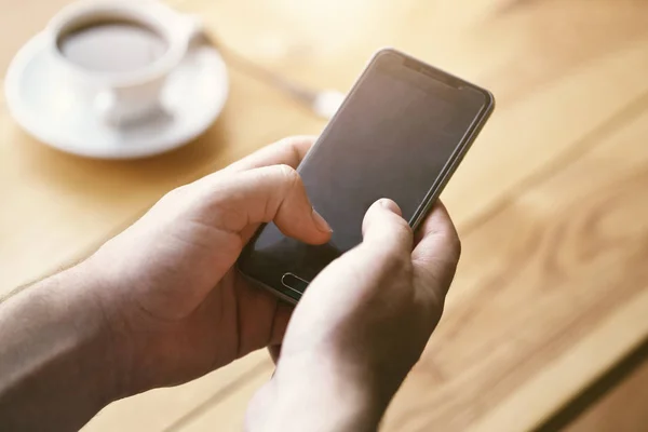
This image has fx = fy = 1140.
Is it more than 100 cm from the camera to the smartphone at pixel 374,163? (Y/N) N.
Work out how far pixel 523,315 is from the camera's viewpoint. Roughly 54.3 cm.
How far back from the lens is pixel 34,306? Roughly 48.3 cm.
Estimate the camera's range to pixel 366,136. Roughly 53.6 cm.
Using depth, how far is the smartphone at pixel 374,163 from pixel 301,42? Roughly 14.2 cm.
